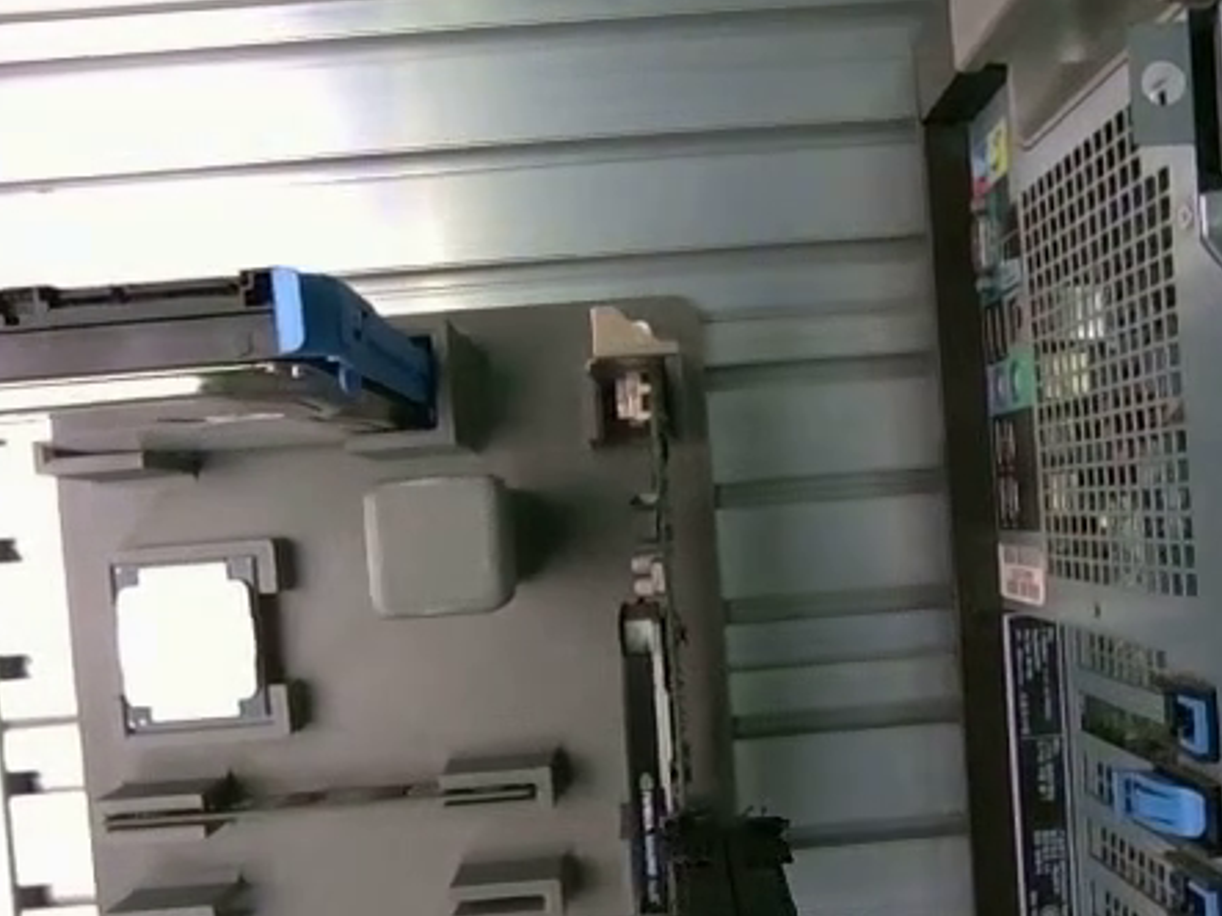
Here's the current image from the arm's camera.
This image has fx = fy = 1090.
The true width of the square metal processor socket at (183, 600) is 4.6 cm.
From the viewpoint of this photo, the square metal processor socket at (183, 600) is 34.6 cm away.
